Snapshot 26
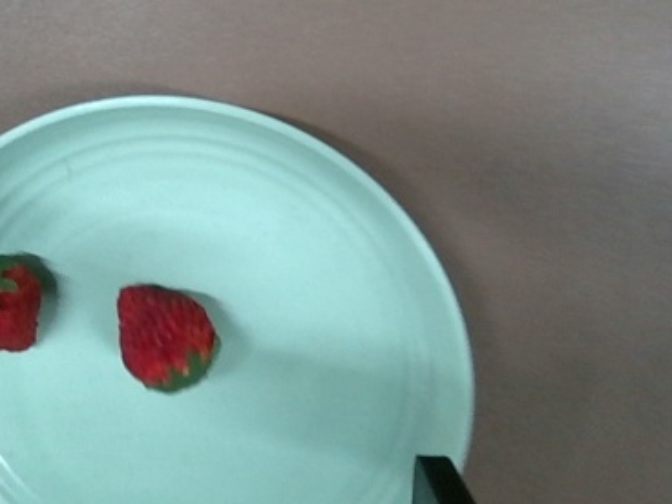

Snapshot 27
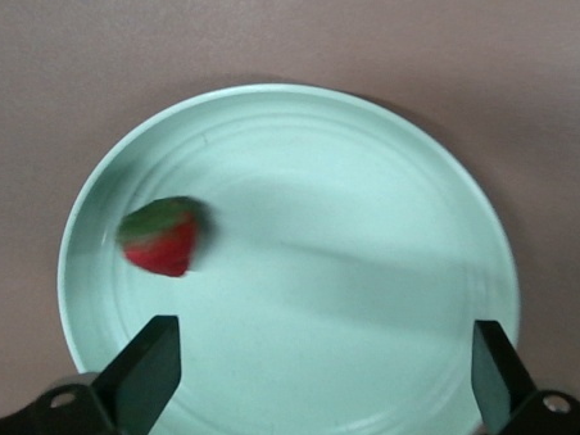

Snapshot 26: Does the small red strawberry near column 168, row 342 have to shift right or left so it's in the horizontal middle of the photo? right
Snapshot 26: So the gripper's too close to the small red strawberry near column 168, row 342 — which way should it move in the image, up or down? down
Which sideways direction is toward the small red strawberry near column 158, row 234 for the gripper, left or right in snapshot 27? left
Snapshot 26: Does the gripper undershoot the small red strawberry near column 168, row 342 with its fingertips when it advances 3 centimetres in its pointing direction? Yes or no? yes
